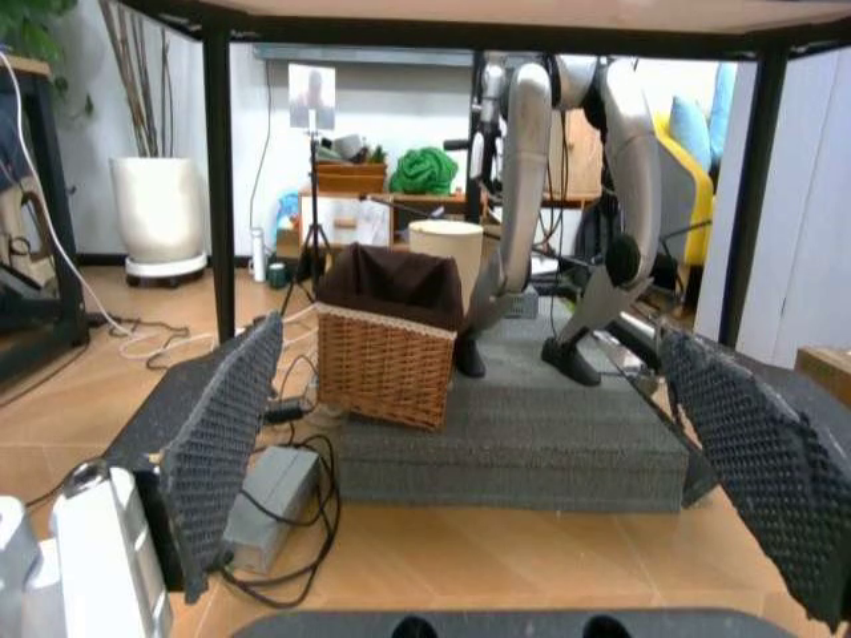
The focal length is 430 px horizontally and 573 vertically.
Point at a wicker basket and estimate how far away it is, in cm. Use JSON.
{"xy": [386, 366], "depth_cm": 93.7}
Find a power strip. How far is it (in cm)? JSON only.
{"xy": [282, 479], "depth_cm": 92.3}
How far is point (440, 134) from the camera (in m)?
2.480
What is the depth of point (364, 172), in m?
2.210
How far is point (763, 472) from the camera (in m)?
0.086
